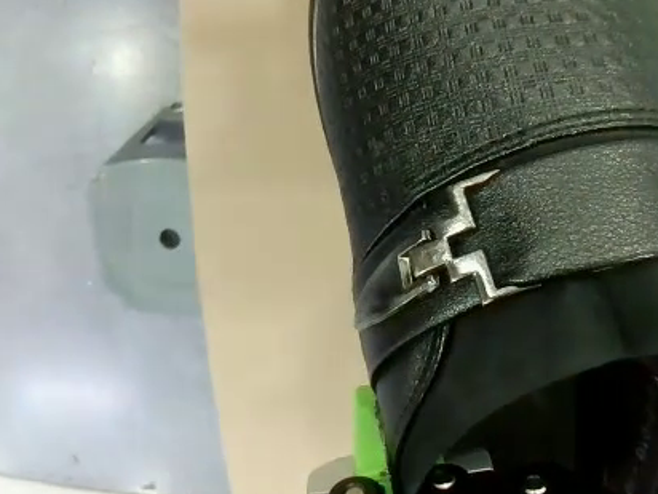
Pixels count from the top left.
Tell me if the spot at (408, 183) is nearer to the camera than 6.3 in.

Yes.

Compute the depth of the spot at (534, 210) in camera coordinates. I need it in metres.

0.096 m.

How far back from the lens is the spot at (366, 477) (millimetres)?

114 mm.

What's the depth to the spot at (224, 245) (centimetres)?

39.2 cm.

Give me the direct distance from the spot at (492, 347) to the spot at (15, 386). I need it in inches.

70.1 in.

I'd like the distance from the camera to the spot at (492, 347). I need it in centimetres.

9.8 cm.

